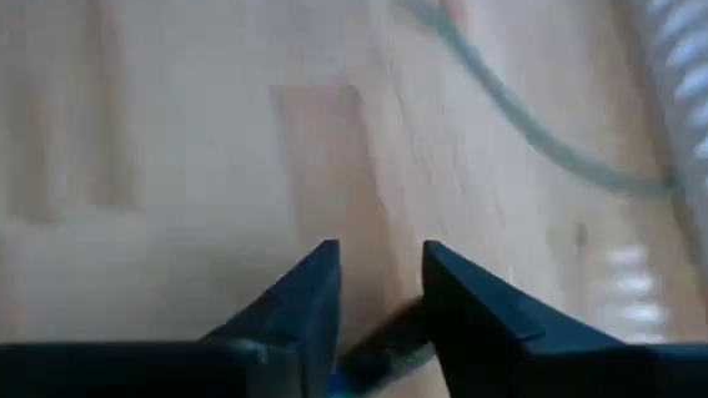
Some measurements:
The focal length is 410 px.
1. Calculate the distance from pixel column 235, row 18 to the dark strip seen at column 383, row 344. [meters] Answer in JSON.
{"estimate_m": 0.112}
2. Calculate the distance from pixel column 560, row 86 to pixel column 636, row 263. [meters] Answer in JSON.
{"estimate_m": 0.076}
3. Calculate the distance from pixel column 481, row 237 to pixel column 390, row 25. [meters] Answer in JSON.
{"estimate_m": 0.082}
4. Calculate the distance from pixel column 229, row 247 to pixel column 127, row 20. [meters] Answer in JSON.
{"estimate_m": 0.075}
